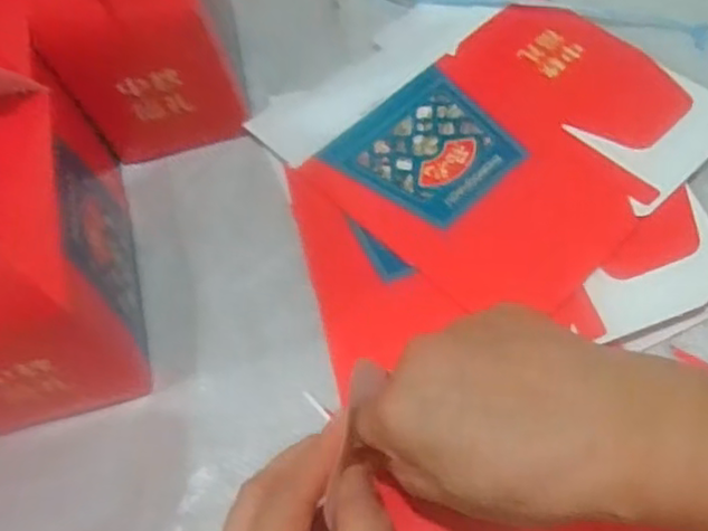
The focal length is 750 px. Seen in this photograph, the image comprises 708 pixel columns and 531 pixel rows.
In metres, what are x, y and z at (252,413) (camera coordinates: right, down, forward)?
(-0.063, 0.097, 0.499)

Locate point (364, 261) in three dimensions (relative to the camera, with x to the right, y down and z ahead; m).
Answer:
(0.009, -0.002, 0.532)

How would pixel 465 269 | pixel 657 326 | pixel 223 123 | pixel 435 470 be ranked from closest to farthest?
pixel 435 470, pixel 657 326, pixel 465 269, pixel 223 123

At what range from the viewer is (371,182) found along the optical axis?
56.3 centimetres

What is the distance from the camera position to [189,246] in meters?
0.58

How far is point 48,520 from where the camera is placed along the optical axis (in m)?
0.49

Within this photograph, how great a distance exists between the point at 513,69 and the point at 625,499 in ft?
1.44

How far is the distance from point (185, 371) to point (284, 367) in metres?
0.07

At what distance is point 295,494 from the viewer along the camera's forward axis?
0.938ft

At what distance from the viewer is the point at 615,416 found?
0.755 feet

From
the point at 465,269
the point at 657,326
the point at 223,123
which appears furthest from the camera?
the point at 223,123

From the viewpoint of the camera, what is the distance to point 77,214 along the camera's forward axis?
491 millimetres

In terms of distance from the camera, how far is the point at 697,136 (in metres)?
0.53

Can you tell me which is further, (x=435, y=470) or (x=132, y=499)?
(x=132, y=499)

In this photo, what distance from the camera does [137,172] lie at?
0.62 meters

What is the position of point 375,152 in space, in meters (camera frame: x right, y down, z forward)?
(0.019, -0.082, 0.579)

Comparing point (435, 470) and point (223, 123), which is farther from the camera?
point (223, 123)

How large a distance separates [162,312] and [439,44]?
0.983 ft

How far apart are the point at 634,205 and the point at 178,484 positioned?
1.154ft

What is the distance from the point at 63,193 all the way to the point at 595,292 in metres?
0.33

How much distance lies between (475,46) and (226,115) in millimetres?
202

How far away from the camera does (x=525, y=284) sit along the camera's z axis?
0.50 metres

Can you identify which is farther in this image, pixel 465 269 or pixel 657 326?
pixel 465 269
